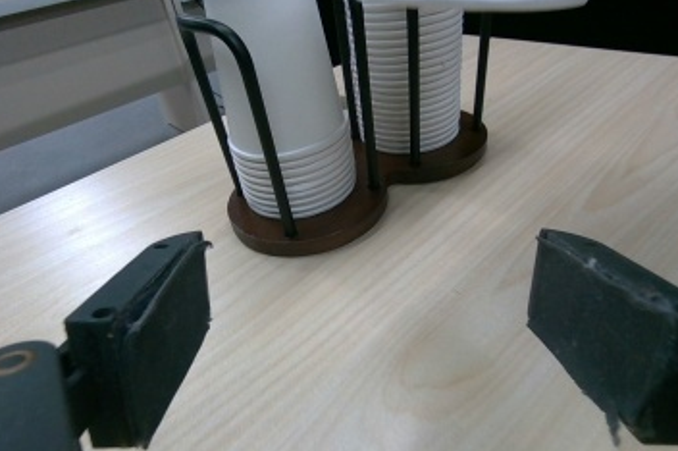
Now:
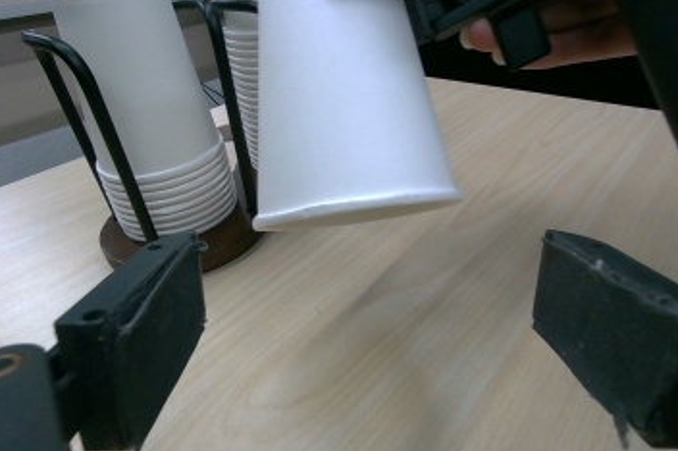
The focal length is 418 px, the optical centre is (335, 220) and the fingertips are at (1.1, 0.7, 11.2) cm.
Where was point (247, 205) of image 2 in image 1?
[369, 182]
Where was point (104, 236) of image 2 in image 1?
[232, 210]
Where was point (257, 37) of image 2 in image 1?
[385, 10]
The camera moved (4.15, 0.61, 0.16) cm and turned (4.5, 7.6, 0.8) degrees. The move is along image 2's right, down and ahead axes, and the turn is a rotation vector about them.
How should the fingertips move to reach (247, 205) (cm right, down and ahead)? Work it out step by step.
In image 1: (369, 182)
Lens distortion: small
Corrected for the turn = (369, 182) rotated by (-4.5, -7.6, -0.8) degrees = (313, 215)
Shift in x = 313 - 247 = 66 px
Pixels from centre = 313 - 335 = -22 px
Depth = (focal length * move right - pixels from centre * move ahead) / shift = (418 * 4.15 - (-22) * 0.16) / 66 = (1734.7 - (-3.52)) / 66 = 1738.22 / 66 = 26.3 cm
Right of the camera = (x - centre x) * depth / focal length = (247 - 335) * 26.3 / 418 = -5.5 cm
Down from the camera = (y - centre y) * depth / focal length = (205 - 220) * 26.3 / 418 = -0.9 cm
From the fingertips = (right, down, depth) - fingertips = (-5.5, -0.9, 26.3) - (1.1, 0.7, 11.2) = (-6.6, -1.6, 15.1) cm
If I closed now, would that point be between the fingertips? no
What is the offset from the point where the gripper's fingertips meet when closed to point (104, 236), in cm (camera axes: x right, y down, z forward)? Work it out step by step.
In image 1: (232, 210)
Lens distortion: small
Corrected for the turn = (232, 210) rotated by (-4.5, -7.6, -0.8) degrees = (171, 245)
Shift in x = 171 - 104 = 67 px
Pixels from centre = 171 - 335 = -164 px
Depth = (focal length * move right - pixels from centre * move ahead) / shift = (418 * 4.15 - (-164) * 0.16) / 67 = (1734.7 - (-26.24)) / 67 = 1760.94 / 67 = 26.3 cm
Right of the camera = (x - centre x) * depth / focal length = (104 - 335) * 26.3 / 418 = -14.5 cm
Down from the camera = (y - centre y) * depth / focal length = (236 - 220) * 26.3 / 418 = 1.0 cm
From the fingertips = (right, down, depth) - fingertips = (-14.5, 1.0, 26.3) - (1.1, 0.7, 11.2) = (-15.6, 0.3, 15.1) cm
If I closed now, would that point be between the fingertips? no
